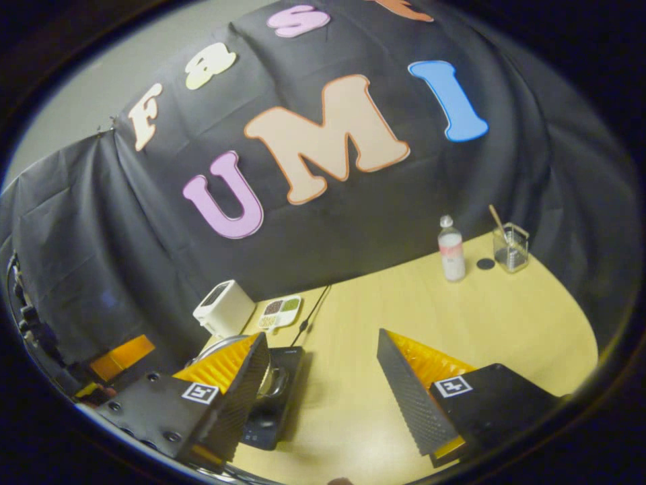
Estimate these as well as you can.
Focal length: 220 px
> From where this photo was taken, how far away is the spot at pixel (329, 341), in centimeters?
49.4
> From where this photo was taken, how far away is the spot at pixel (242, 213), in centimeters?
63.7
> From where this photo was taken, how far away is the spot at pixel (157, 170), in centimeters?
57.3
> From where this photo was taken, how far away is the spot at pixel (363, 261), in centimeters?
68.3
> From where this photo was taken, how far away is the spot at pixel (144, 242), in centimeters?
65.4
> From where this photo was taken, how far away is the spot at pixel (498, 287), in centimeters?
38.5
